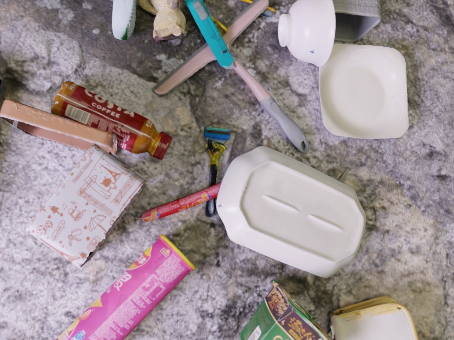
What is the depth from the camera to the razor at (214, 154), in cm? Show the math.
Edges: (219, 128), (206, 216)
Real size parallel to the image plane ≈ 14.1 cm
Size in pixels = √((219 − 206)² + (216 − 128)²) = 89 px
Focal length ≈ 430 px
Distance = focal length × real size ÷ size in pixels = 430 × 14.1 ÷ 89 = 68.1 cm
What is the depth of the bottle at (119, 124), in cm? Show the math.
Edges: (55, 94), (167, 149)
Real size parallel to the image plane ≈ 18.6 cm
Size in pixels = √((167 − 55)² + (149 − 94)²) = 125 px
Distance = focal length × real size ÷ size in pixels = 430 × 18.6 ÷ 125 = 64.0 cm
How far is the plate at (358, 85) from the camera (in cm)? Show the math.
Edges: (363, 45), (363, 138)
Real size parallel to the image plane ≈ 15.9 cm
Size in pixels = 138 − 45 = 93 px
Distance = focal length × real size ÷ size in pixels = 430 × 15.9 ÷ 93 = 73.5 cm
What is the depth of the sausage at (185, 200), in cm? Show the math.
Edges: (141, 219), (219, 189)
Real size parallel to the image plane ≈ 12.7 cm
Size in pixels = √((219 − 141)² + (219 − 189)²) = 84 px
Distance = focal length × real size ÷ size in pixels = 430 × 12.7 ÷ 84 = 65.0 cm
